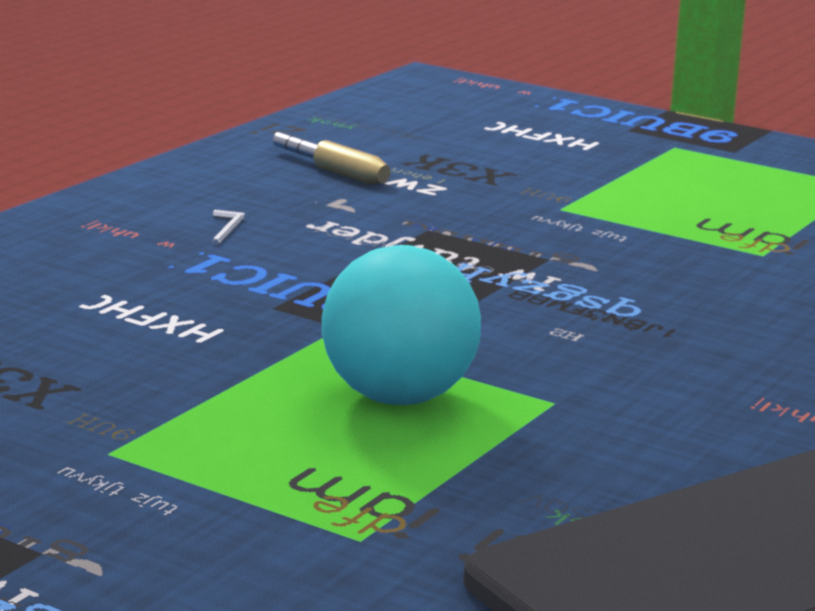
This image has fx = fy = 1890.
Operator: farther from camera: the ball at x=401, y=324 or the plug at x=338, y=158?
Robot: plug
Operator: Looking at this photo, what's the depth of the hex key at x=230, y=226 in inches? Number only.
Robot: 29.0
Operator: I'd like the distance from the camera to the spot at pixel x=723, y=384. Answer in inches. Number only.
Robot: 24.3
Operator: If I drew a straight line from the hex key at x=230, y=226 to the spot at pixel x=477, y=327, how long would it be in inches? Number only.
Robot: 7.2
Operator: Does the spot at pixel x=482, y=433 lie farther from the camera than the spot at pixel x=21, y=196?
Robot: no
